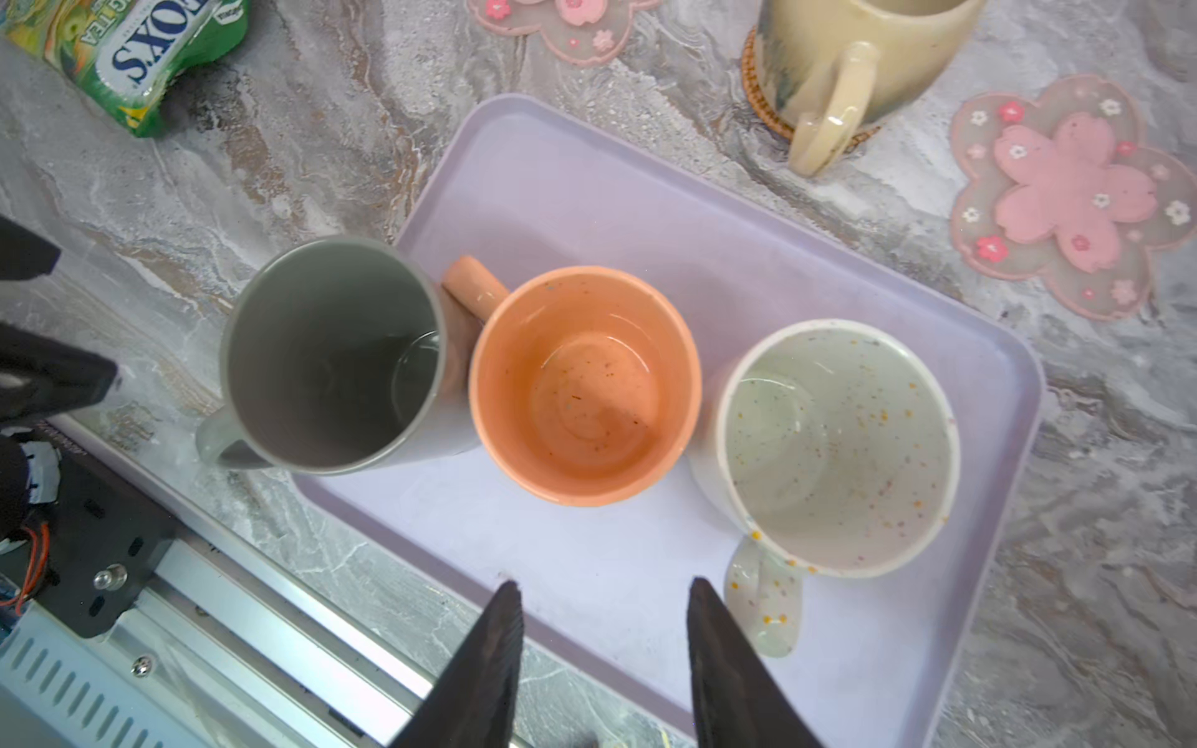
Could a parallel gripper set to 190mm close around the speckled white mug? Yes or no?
Yes.
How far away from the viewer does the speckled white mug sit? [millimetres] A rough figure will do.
About 233mm.
